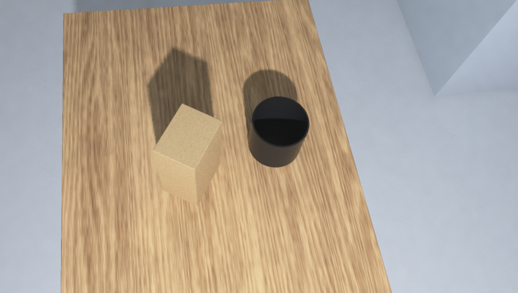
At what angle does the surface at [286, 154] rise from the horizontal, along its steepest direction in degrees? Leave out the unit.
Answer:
90
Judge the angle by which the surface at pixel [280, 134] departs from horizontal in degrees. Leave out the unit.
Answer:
0
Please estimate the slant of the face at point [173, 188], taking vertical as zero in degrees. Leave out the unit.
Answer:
0
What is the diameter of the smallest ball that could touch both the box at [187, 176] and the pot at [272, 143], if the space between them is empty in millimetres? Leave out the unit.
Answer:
66
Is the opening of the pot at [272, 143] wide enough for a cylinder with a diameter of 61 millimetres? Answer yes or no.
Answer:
Yes.
